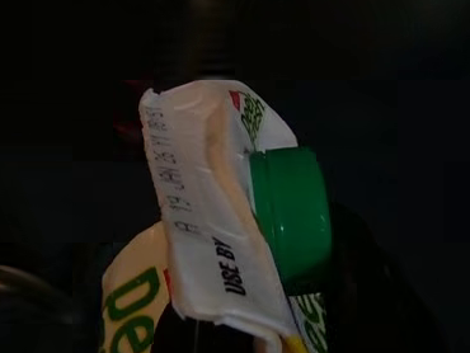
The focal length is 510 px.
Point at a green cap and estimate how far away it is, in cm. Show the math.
Pixel: (287, 178)
Edge pixels: (283, 148), (302, 292)
Apparent size = √((302 − 283)² + (292 − 148)²) = 145 px
Real size ≈ 2.4 cm
Distance = focal length × real size / apparent size = 510 × 2.4 / 145 = 8.4 cm
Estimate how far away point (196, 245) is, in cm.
7.1
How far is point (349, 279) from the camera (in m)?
0.075
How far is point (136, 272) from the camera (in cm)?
11.3
